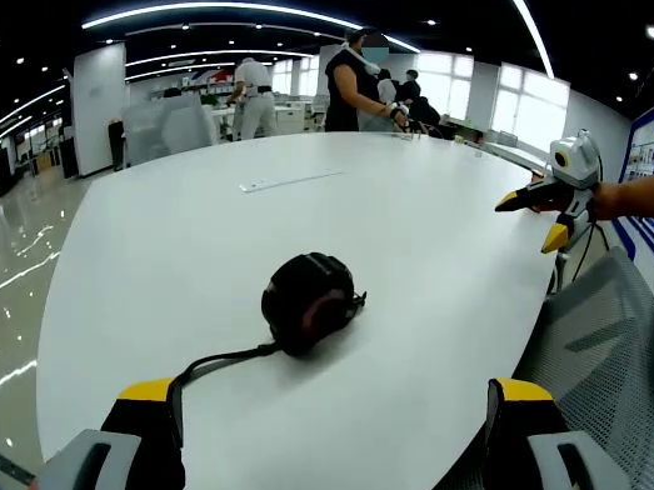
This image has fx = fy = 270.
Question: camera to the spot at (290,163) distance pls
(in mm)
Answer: ~779 millimetres.

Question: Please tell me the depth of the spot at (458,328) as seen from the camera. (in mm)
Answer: ~270 millimetres.

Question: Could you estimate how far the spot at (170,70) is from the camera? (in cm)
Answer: ~494.2 centimetres.

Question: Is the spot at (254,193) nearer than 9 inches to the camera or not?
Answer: No.

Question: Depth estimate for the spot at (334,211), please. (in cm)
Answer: ~50.1 centimetres.

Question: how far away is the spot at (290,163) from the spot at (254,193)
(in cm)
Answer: ~25.8 centimetres.

